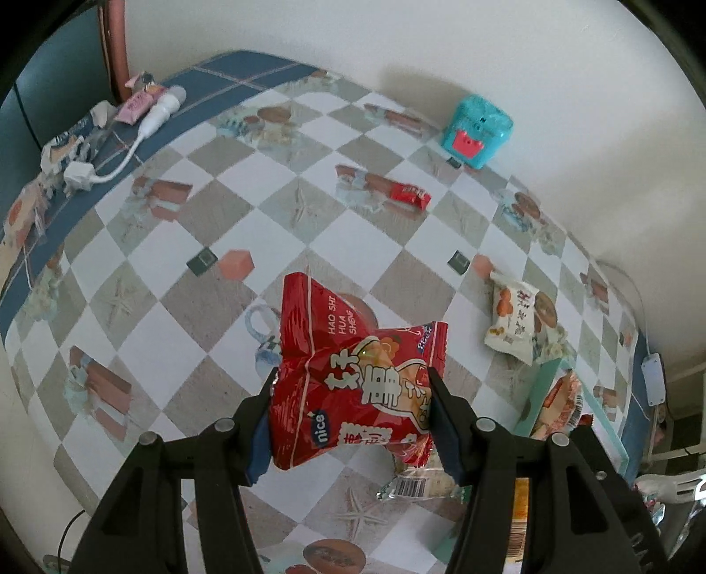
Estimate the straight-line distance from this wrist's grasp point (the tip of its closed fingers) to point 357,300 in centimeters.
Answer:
10.3

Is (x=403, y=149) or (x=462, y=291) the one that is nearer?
(x=462, y=291)

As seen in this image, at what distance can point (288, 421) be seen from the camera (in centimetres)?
8.2

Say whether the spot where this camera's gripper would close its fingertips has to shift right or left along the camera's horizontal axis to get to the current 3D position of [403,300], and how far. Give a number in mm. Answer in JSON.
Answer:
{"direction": "right", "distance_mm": 45}

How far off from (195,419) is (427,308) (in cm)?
21.5

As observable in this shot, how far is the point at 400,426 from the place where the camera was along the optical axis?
87mm

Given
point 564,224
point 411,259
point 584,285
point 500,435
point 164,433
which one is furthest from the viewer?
point 564,224

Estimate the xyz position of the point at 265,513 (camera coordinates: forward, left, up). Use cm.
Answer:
(15.0, 6.4, -15.7)

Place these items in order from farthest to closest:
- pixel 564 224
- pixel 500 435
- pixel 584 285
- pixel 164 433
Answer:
1. pixel 564 224
2. pixel 584 285
3. pixel 164 433
4. pixel 500 435

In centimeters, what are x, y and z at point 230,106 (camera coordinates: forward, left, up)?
(29.1, 18.0, 29.1)

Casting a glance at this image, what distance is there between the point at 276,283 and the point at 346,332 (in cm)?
14.0

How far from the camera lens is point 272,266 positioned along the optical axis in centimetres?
22.1

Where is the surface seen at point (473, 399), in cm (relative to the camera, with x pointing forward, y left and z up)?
(21.6, -10.9, -8.6)

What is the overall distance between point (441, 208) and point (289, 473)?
0.302 meters

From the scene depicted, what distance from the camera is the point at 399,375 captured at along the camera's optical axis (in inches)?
3.63

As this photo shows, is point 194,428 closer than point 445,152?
Yes

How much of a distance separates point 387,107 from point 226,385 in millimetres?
441

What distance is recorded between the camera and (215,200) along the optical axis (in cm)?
23.1

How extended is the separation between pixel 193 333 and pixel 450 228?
27.1cm

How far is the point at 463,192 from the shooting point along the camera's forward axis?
12.18 inches

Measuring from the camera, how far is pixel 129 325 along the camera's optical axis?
0.174 m

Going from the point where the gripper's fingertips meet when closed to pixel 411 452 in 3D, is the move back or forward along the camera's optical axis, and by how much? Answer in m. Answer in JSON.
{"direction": "back", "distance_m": 0.024}

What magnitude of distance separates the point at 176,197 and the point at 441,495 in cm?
37.7

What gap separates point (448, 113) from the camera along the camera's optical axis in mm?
344

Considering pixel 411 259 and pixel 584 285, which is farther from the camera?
pixel 584 285

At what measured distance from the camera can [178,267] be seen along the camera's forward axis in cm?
20.1

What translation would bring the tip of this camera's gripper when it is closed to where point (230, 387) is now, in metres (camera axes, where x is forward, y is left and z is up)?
(0.050, 0.090, -0.027)
